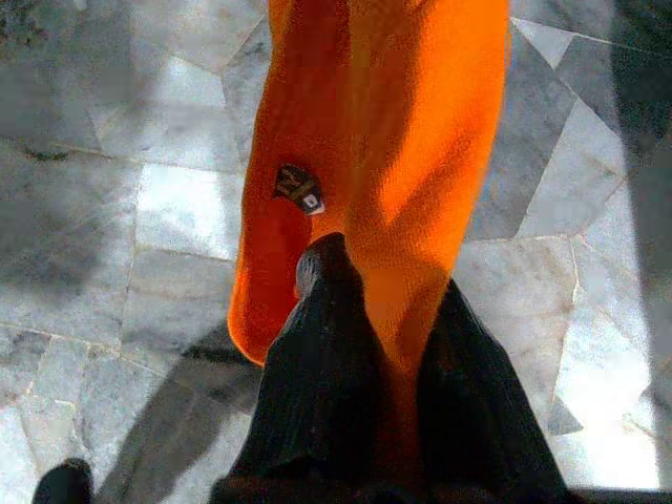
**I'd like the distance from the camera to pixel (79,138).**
74.2 centimeters

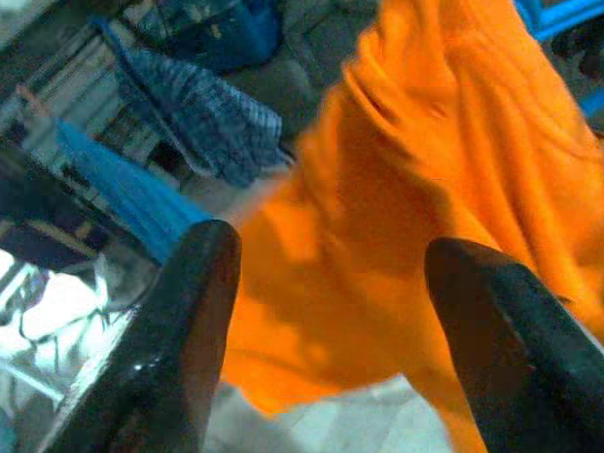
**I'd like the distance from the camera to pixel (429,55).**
14.2 centimeters

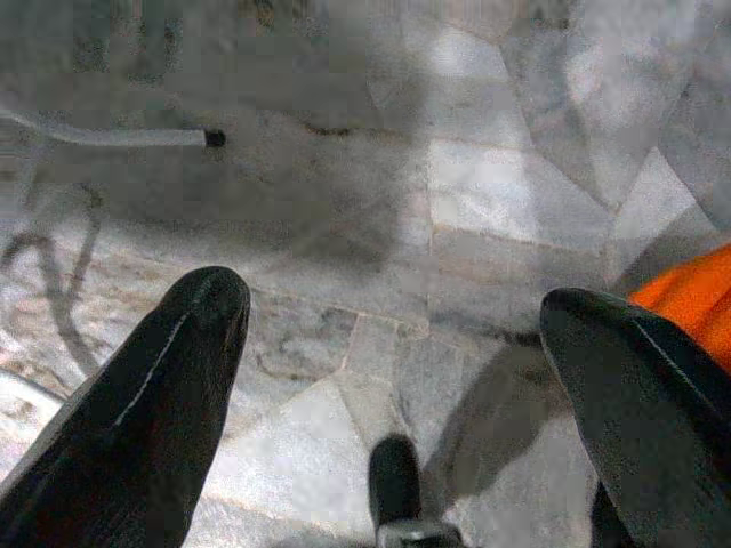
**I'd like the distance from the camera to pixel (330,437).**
65.7 centimeters

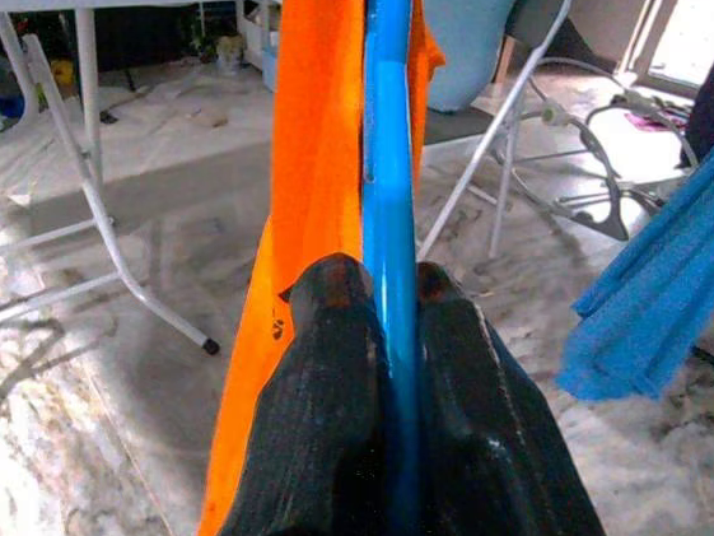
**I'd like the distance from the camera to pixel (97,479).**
82.4 centimeters

